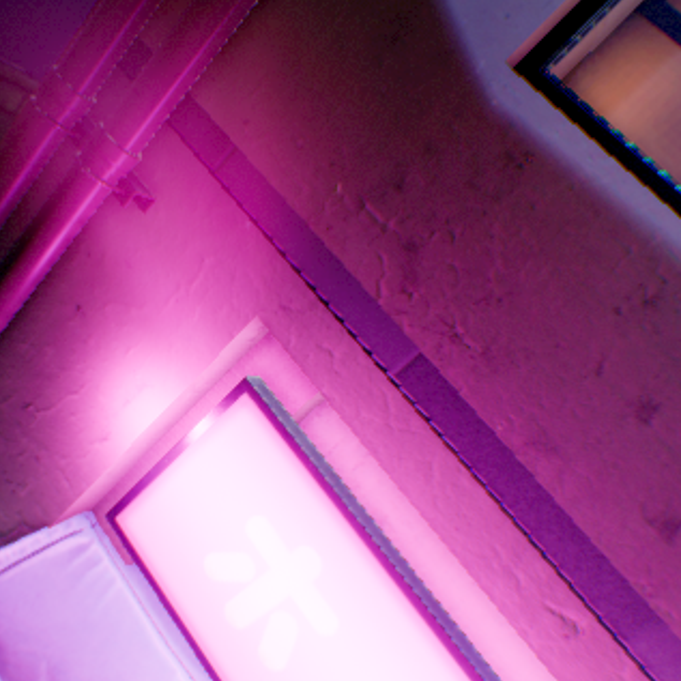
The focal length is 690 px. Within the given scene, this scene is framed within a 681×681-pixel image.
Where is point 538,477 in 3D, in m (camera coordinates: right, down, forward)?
(0.71, 0.52, 2.72)

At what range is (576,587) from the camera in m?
2.66

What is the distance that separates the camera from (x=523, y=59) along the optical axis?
291cm

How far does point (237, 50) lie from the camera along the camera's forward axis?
3179mm

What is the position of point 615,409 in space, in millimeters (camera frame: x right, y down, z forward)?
(936, 257, 2651)

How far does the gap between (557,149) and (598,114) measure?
0.70 m

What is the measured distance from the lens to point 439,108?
2882 millimetres

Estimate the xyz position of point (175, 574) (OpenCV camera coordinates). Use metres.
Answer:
(-0.84, 1.19, 3.30)

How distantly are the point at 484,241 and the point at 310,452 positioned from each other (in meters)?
1.16

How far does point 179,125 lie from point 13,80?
21177 millimetres

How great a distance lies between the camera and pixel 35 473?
3.52 m

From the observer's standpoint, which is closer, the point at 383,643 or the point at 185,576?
the point at 383,643

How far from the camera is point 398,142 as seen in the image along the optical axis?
9.61 feet

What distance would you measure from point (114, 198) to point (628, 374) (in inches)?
94.6

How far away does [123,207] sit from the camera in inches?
124

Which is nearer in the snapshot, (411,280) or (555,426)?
(555,426)

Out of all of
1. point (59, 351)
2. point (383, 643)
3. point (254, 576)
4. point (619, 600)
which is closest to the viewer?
point (619, 600)

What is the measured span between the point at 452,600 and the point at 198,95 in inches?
105

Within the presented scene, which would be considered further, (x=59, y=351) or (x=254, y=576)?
(x=59, y=351)

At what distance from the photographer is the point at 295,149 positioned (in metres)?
3.07

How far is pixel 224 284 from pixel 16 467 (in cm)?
165

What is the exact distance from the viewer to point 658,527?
2.59m

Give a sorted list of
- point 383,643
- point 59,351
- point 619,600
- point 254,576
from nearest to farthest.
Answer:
point 619,600, point 383,643, point 254,576, point 59,351
